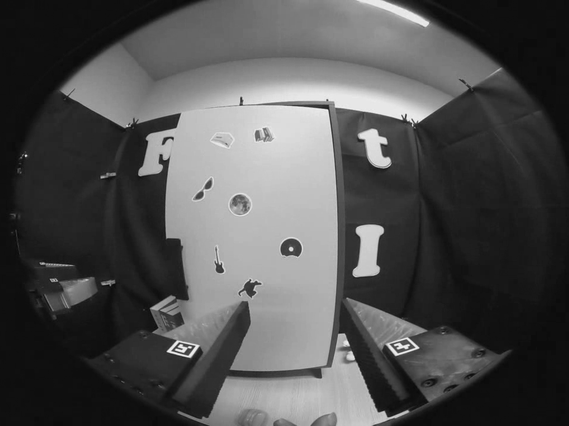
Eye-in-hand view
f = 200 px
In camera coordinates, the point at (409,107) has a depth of 91.5cm.
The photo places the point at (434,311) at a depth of 59.7cm.
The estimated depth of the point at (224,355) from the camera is 7.2cm.
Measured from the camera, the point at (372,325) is 8.7cm away.
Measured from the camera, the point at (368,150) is 75.1cm away.
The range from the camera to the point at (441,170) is 66.4cm.
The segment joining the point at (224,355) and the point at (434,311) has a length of 105.3cm.
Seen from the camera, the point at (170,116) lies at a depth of 70.5cm.
